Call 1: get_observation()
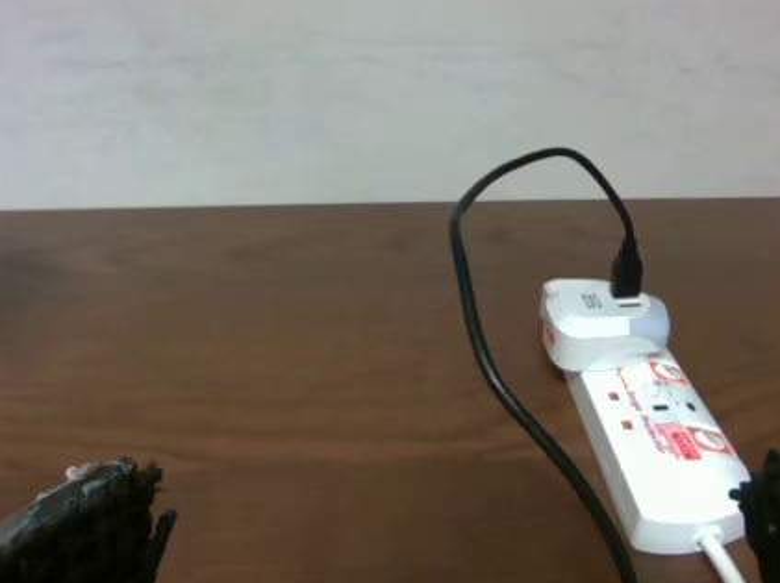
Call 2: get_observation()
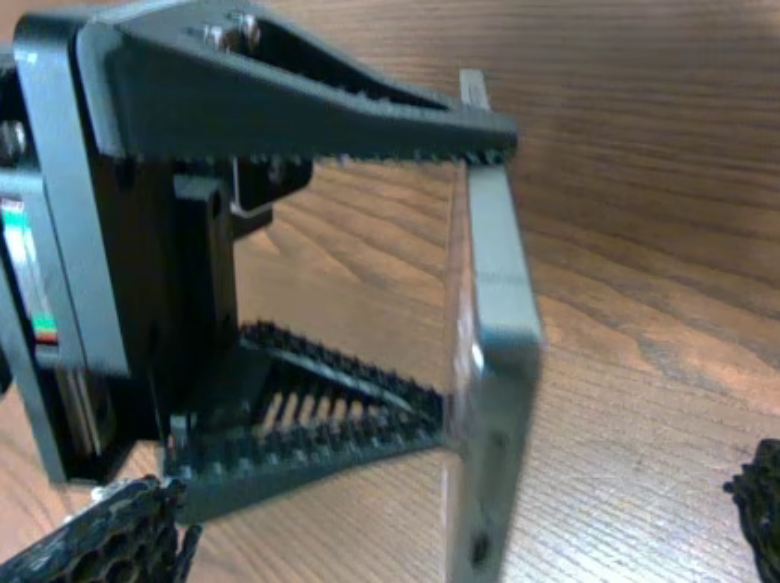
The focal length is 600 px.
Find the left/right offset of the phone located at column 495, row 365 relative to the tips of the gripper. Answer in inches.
Right 0.3in.
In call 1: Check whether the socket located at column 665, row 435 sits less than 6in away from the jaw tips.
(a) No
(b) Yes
a
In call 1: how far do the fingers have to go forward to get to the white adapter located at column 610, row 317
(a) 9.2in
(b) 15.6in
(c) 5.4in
a
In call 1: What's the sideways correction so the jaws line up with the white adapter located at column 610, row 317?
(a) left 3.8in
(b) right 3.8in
b
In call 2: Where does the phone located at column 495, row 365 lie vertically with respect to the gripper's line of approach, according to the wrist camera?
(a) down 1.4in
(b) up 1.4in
b
